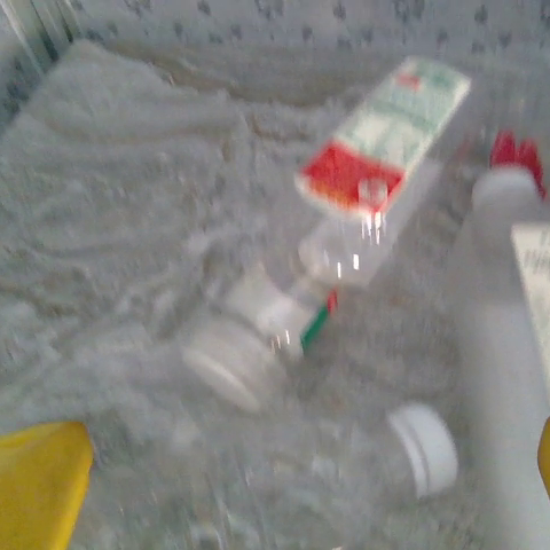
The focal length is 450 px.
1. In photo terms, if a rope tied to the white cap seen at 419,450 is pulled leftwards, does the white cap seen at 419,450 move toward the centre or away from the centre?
toward the centre
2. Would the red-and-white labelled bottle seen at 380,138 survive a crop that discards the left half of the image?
yes
